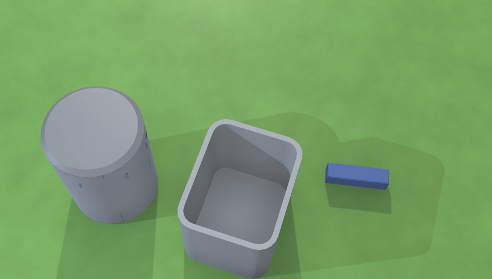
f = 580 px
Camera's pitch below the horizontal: 63°
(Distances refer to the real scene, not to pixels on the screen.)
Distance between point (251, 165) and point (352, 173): 0.090 m
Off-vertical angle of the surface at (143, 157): 0°
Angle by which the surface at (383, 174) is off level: 0°
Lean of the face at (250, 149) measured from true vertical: 0°
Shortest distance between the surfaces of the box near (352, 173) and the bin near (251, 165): 0.033 m
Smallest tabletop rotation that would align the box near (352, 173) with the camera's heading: 88°
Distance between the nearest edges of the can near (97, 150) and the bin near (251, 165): 0.038 m
